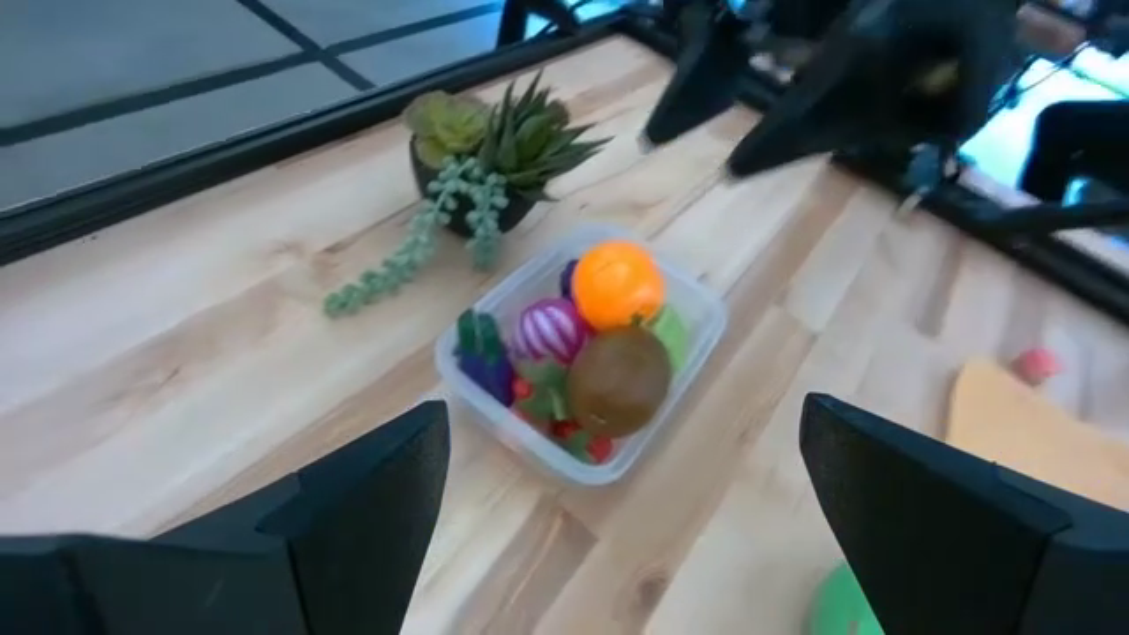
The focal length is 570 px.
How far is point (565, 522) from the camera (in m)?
0.314
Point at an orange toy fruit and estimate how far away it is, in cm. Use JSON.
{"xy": [618, 276], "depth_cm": 32.1}
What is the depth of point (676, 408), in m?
0.383
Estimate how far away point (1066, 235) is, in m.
0.660
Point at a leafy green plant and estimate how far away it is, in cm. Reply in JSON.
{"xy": [464, 179], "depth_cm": 38.6}
